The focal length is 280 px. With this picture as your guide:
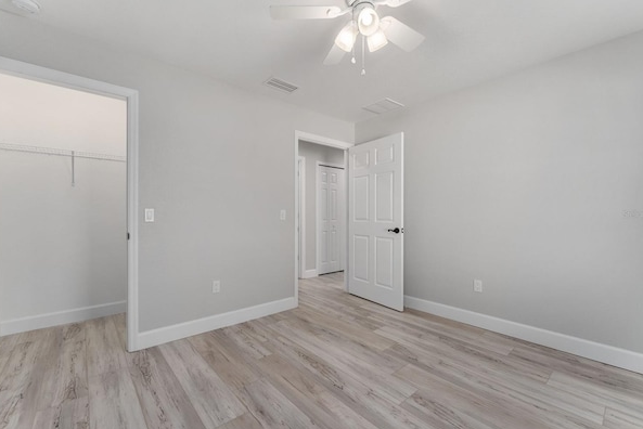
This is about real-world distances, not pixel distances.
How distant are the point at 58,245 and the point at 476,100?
4471 mm

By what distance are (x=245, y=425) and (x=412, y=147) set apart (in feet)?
10.2

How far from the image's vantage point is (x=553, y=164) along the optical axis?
2.44m

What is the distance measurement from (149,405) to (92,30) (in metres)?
2.58

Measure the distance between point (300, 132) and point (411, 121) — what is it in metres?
1.34

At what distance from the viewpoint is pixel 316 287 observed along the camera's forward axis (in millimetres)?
4329

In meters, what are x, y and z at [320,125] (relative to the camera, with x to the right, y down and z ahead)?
(-0.02, -1.17, 3.67)

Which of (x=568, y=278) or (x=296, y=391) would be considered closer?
(x=296, y=391)

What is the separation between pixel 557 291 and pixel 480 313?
0.68 meters

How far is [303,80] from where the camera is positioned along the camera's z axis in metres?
2.78

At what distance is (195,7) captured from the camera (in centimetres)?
178

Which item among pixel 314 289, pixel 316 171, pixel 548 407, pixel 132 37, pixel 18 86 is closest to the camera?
pixel 548 407

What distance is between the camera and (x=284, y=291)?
3.30 meters

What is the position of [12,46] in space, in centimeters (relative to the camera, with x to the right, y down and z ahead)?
(-206, -112, 182)

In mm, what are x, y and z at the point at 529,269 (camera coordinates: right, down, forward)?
(1861, 490, 2572)

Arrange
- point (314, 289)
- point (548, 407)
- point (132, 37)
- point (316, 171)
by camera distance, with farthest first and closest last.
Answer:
point (316, 171)
point (314, 289)
point (132, 37)
point (548, 407)

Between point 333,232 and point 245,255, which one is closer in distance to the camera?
point 245,255

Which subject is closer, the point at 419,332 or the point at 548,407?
the point at 548,407

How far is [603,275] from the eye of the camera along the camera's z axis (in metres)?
2.22

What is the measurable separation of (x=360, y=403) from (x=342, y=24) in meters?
2.46

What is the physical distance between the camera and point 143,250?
235cm

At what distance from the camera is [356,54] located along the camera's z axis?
237 centimetres

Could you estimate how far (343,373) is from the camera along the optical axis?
79.2 inches
